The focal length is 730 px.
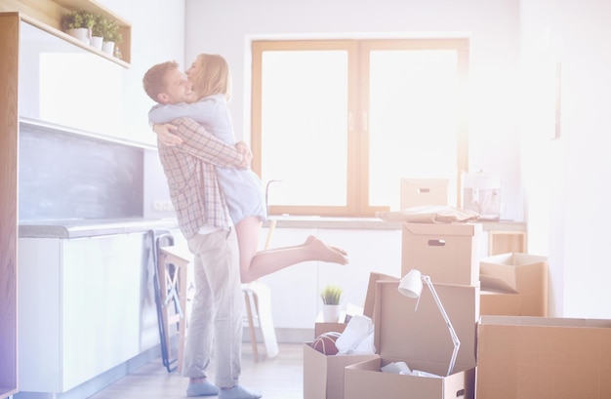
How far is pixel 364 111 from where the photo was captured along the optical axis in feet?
17.8

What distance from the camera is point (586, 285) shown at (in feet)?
11.0

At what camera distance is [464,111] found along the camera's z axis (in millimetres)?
5348

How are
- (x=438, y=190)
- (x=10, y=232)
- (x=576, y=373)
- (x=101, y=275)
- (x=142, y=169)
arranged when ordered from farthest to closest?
1. (x=142, y=169)
2. (x=438, y=190)
3. (x=101, y=275)
4. (x=10, y=232)
5. (x=576, y=373)

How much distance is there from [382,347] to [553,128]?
1912mm

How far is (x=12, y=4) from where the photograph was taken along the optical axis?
3289mm

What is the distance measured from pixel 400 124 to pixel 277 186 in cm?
103

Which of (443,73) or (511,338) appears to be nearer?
(511,338)

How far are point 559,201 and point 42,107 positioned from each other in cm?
244

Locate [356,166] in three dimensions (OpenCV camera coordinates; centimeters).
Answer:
(38, -25, 544)

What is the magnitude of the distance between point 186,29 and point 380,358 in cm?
382

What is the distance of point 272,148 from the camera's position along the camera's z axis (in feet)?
18.2

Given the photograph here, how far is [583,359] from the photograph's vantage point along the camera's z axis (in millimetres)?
1883

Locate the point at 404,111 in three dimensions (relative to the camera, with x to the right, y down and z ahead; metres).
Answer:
(0.73, -0.65, 5.41)

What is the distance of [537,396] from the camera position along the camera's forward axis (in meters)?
1.90

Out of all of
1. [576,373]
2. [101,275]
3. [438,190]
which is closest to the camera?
[576,373]

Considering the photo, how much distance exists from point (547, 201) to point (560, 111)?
1.00 metres

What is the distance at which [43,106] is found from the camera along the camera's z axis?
3.30 meters

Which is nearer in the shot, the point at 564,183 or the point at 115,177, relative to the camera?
the point at 564,183

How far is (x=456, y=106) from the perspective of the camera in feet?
17.7

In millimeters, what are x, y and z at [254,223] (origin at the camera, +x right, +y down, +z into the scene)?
(-246, 117, 3531)

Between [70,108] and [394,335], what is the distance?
2.11m
